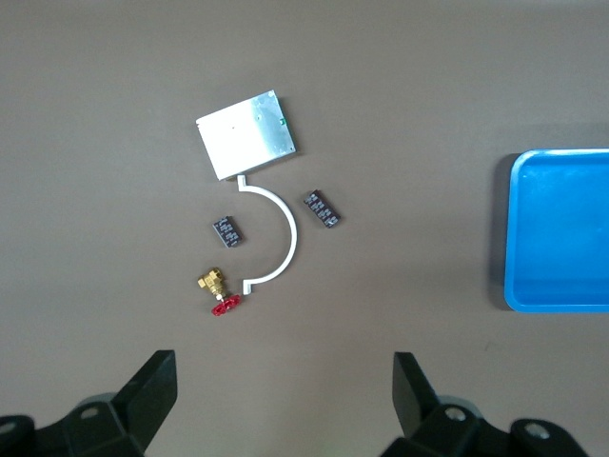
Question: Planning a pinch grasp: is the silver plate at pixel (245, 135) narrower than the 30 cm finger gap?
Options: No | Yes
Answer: Yes

